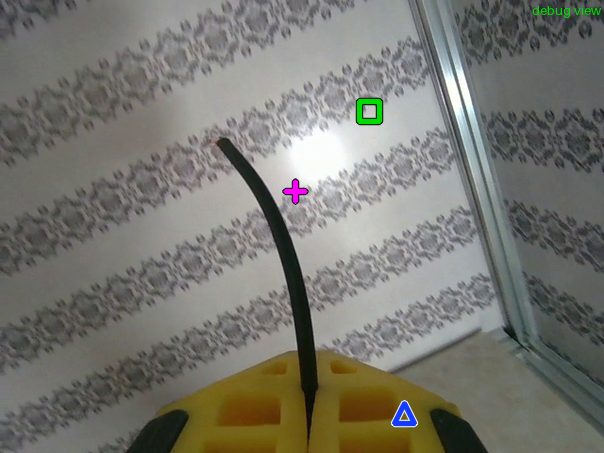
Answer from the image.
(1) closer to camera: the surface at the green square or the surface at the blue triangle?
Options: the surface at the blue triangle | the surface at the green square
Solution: the surface at the blue triangle
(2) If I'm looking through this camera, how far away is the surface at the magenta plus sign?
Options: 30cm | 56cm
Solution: 56cm
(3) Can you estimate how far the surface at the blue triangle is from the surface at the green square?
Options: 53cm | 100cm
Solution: 53cm
